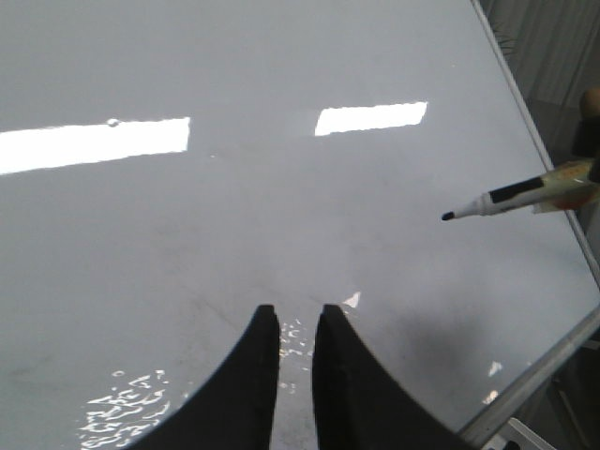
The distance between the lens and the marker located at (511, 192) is 27.1 centimeters.
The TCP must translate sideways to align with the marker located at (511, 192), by 12.5 centimeters to the right.
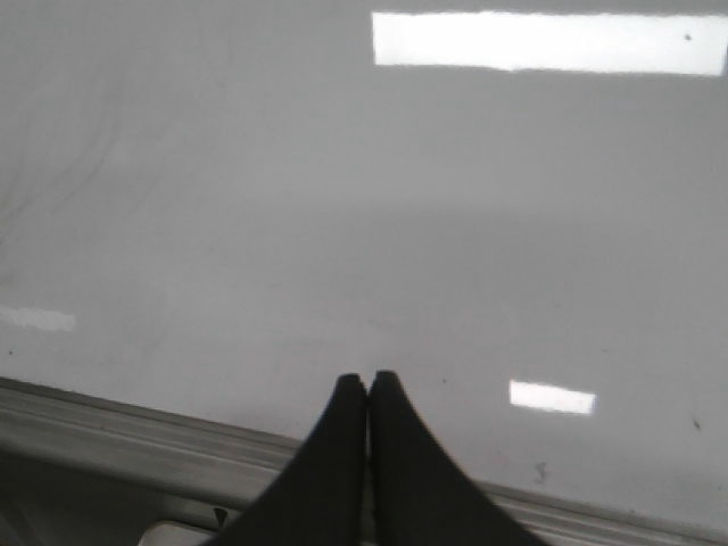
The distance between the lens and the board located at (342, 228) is 17.0 centimeters.
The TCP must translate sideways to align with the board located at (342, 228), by 0.8 centimeters to the left.
